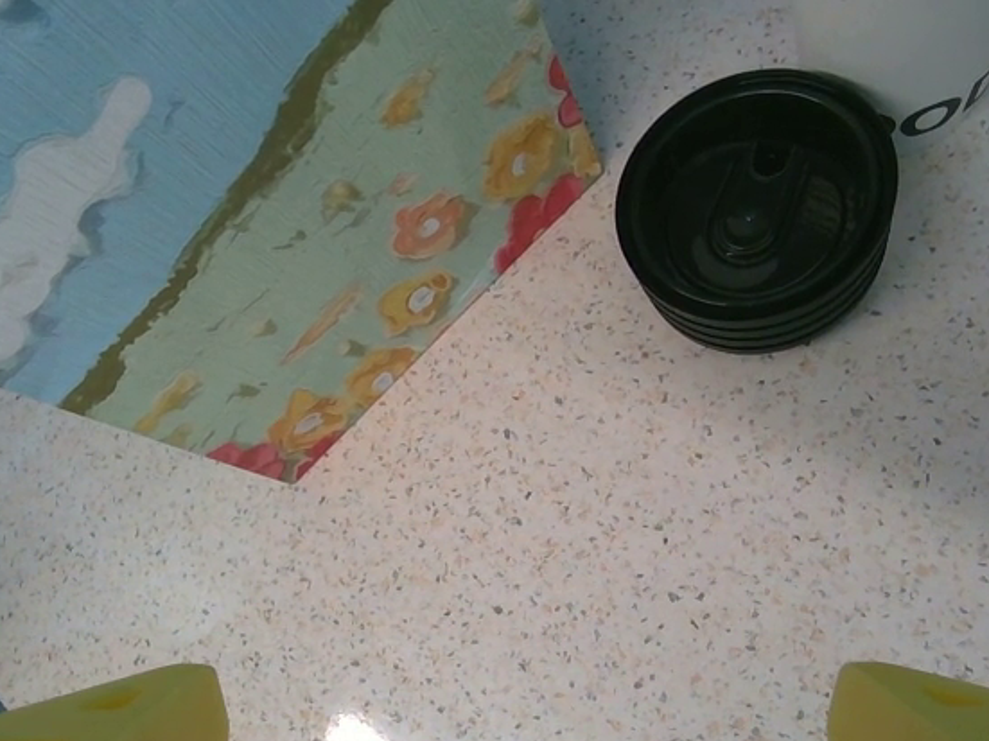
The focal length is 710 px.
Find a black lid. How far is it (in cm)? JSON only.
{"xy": [760, 187], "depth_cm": 24.7}
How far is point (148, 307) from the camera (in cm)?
21.9
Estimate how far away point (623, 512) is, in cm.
27.7
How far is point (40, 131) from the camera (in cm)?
16.6
